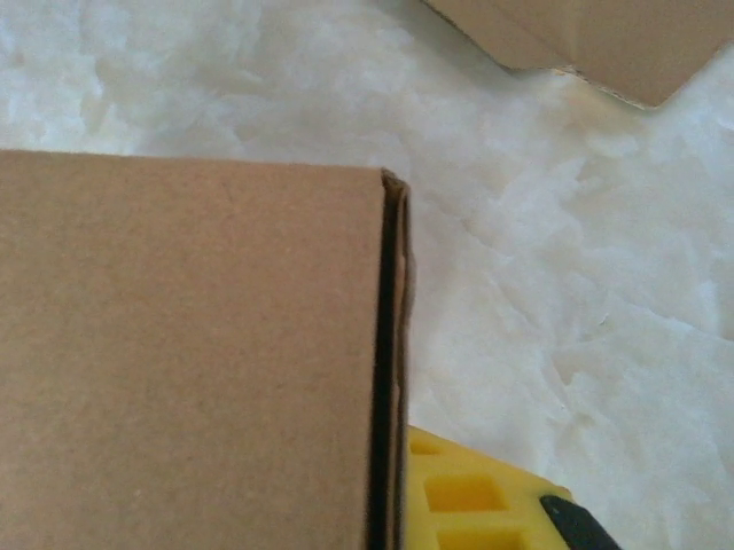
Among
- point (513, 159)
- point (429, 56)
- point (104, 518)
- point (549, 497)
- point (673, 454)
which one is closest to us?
point (104, 518)

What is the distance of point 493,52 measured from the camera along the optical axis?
23.2cm

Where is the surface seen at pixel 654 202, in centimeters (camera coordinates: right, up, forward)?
(14.1, 3.8, 22.0)

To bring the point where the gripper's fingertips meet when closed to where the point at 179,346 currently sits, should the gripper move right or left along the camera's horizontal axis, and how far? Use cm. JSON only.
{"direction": "left", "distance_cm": 2.0}

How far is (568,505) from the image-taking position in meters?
0.062

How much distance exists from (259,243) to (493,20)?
0.260 meters

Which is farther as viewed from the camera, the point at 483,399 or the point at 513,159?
the point at 513,159

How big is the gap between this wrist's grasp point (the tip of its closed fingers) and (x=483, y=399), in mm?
109

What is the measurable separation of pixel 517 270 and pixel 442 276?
0.035 m

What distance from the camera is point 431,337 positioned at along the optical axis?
19.9 cm

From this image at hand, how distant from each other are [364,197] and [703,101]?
0.275 metres

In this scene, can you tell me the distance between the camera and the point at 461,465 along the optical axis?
0.073m

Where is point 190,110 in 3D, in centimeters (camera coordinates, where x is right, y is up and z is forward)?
(-9.5, 9.2, 24.3)

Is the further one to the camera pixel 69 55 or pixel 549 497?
pixel 69 55

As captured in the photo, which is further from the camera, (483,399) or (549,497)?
(483,399)

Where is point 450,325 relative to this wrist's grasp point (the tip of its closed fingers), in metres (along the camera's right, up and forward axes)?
(0.036, 0.015, 0.107)

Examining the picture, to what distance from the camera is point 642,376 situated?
192 mm

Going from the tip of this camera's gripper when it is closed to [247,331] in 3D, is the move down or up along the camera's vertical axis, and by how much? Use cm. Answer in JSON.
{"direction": "up", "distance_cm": 3.0}

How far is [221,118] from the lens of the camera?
241 millimetres

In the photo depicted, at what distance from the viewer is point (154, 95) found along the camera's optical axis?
0.810 ft

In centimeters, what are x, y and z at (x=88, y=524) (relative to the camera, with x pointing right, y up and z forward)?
(-2.5, -2.2, 4.0)

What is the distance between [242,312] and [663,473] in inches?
7.87

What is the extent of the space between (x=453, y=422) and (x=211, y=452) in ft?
0.521

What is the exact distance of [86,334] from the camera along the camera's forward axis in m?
0.047

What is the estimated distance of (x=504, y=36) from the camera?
24.4 centimetres

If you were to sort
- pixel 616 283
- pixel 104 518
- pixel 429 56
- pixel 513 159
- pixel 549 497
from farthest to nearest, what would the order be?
pixel 429 56 → pixel 513 159 → pixel 616 283 → pixel 549 497 → pixel 104 518

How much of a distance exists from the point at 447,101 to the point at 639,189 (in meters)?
0.107
